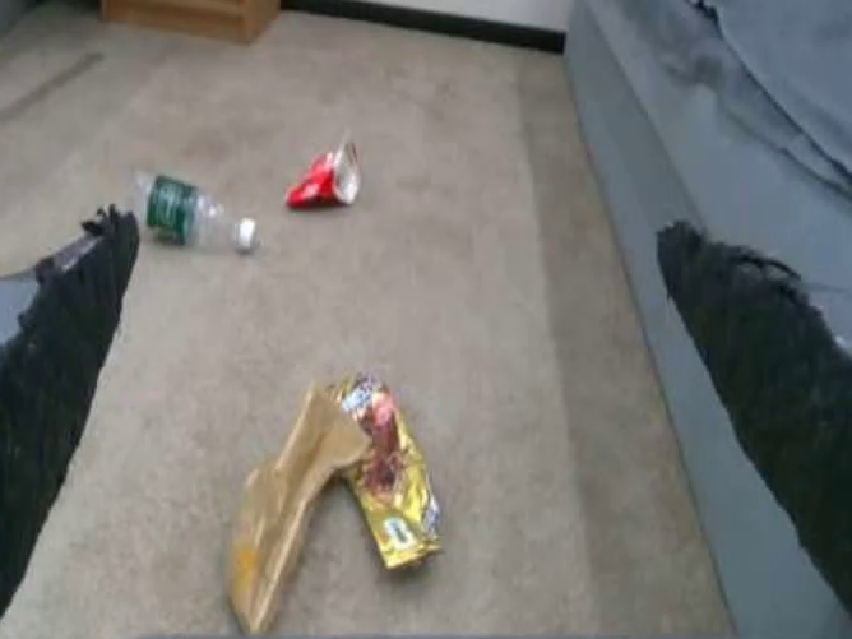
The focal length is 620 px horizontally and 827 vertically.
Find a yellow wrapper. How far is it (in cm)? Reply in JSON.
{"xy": [390, 485], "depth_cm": 57.4}
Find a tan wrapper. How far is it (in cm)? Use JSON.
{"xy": [327, 443], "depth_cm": 56.7}
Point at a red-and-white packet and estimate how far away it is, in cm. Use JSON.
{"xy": [330, 181], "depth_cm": 96.8}
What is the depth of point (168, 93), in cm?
127.5
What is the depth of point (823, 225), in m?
0.435
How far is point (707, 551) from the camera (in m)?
0.563
